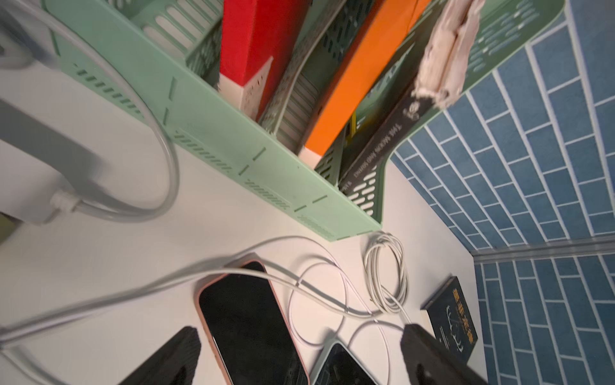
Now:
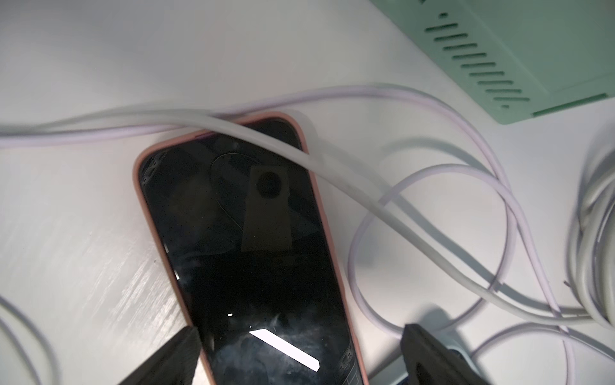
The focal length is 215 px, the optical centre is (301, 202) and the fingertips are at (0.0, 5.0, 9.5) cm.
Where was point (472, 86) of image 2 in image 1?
[316, 232]
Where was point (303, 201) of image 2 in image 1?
[267, 293]
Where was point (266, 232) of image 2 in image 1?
[254, 313]
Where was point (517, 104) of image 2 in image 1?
[331, 236]
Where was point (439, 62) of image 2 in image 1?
[303, 225]
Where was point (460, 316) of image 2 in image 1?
[338, 328]
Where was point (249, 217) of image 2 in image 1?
[245, 305]
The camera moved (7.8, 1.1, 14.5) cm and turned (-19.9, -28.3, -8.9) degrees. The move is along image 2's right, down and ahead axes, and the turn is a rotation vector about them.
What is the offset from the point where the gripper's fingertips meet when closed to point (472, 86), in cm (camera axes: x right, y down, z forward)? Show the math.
Match in image 1: (316, 232)
Lens distortion: small, but non-square pixels can throw off triangulation
Depth ≈ 10.8 cm
Right of the camera ≈ 8.6 cm
Down from the camera ≈ -5.4 cm
From the fingertips = (right, down, depth) - fingertips = (8.6, -5.4, 10.8) - (0.0, 5.0, 9.5) = (8.6, -10.4, 1.3) cm
Is that point where the fingertips would close? no
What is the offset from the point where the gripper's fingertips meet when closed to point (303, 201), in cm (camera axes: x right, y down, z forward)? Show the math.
Match in image 1: (267, 293)
Lens distortion: small
Without the rotation = (267, 293) rotated by (19.9, 28.3, 8.9) degrees = (368, 216)
Parallax in x = 368 - 303 = 65 px
Pixels from centre = 368 - 301 = 67 px
Depth = (focal length * move right - pixels from centre * move ahead) / parallax = (215 * 7.8 - 67 * 14.5) / 65 = (1677 - 971.5) / 65 = 705.5 / 65 = 10.9 cm
Right of the camera = (x - centre x) * depth / focal length = (303 - 301) * 10.9 / 215 = 0.1 cm
Down from the camera = (y - centre y) * depth / focal length = (201 - 202) * 10.9 / 215 = -0.1 cm
From the fingertips = (right, down, depth) - fingertips = (0.1, -0.1, 10.9) - (0.0, 5.0, 9.5) = (0.1, -5.1, 1.4) cm
Is that point where the fingertips would close? no
